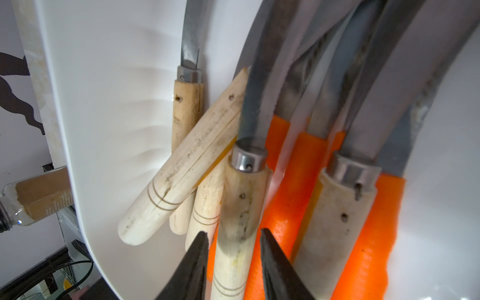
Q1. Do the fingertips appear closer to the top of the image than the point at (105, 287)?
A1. Yes

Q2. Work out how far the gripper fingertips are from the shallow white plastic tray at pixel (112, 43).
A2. 12.5 cm

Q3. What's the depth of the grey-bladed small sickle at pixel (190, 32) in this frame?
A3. 10.8 cm

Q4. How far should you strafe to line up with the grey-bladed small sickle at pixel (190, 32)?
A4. Left: 2.9 cm

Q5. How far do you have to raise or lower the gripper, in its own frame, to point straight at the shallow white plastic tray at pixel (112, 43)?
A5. Up: 9.3 cm

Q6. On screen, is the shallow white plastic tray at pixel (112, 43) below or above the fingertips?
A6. Above

